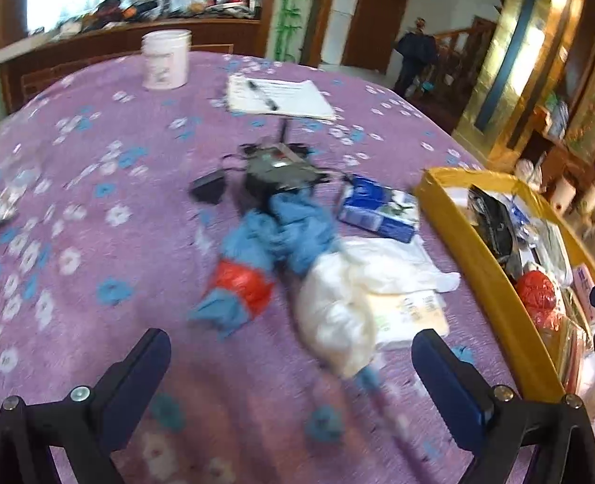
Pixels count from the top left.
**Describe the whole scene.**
A table covered with a purple cloth printed with white and blue flowers holds a pile of crumpled blue, red and white plastic, a blue packet and a dark device. A yellow box of assorted items sits on the right, and a white cup and a paper with a pen are toward the back. Two dark gripper fingers reach in from the bottom, and the room behind has wooden furniture and a staircase.

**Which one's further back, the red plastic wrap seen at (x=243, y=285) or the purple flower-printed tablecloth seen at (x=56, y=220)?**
The purple flower-printed tablecloth is more distant.

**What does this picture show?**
It shows a gripper's two dark fingers over a table with a purple floral cloth, where crumpled bags and small packets lie beside a yellow box full of items.

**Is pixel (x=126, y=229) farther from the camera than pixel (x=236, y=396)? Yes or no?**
Yes.

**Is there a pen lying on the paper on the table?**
Yes, a dark pen is lying on the white paper.

